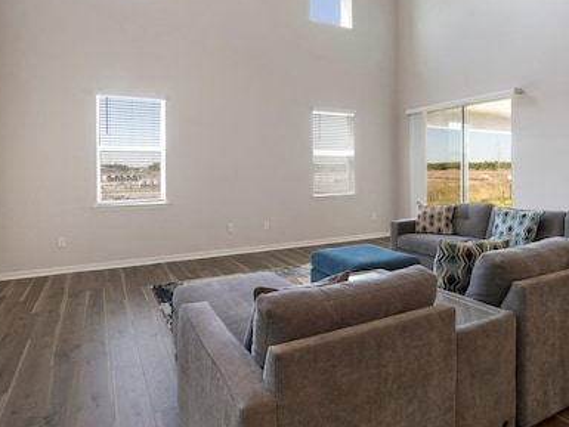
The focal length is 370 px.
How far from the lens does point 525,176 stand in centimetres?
501

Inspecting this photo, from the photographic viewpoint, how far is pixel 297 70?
231 inches

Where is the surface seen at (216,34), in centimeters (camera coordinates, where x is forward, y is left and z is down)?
(518, 100, -265)

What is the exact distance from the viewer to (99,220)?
477 centimetres

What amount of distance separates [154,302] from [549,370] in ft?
10.2

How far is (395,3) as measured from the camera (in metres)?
6.74

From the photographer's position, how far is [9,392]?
2250mm

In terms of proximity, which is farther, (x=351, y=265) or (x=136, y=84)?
(x=136, y=84)

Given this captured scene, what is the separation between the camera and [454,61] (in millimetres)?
5754

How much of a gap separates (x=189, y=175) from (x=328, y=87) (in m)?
2.84

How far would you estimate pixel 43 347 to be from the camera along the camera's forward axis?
276 centimetres

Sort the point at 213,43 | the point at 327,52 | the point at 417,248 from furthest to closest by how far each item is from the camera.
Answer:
the point at 327,52 → the point at 213,43 → the point at 417,248

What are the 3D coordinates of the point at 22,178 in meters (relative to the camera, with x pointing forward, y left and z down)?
(4.36, 3.09, -0.45)

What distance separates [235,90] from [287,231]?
2.34 meters

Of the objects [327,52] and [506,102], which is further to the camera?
[327,52]

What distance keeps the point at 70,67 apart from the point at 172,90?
123 cm

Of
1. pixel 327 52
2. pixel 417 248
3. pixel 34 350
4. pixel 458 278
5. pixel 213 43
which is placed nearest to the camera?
pixel 458 278

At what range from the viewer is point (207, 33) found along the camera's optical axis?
512cm

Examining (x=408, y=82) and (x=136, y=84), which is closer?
(x=136, y=84)

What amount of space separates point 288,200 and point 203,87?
2.17 meters

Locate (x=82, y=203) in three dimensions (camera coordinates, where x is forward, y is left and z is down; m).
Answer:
(4.67, 2.55, -0.16)

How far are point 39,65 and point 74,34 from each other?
57 centimetres

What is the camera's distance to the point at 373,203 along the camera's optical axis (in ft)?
22.5
